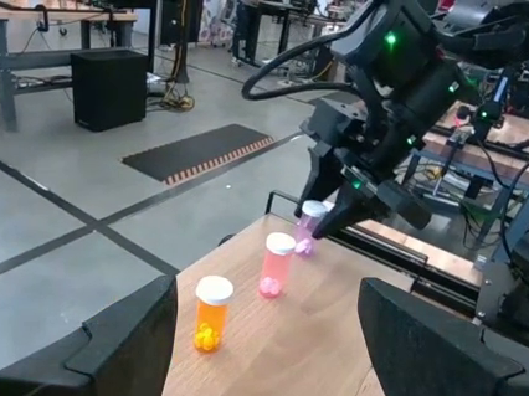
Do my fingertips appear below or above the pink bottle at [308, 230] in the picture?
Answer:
below
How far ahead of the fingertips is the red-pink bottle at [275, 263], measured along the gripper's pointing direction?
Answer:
250 mm
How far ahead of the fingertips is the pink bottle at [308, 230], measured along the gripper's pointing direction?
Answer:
334 mm
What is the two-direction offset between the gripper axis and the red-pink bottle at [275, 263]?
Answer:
right: 22 mm; down: 107 mm
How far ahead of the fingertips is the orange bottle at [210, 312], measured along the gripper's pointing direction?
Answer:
172 mm
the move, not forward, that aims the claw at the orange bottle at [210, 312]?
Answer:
left: 33 mm; down: 112 mm
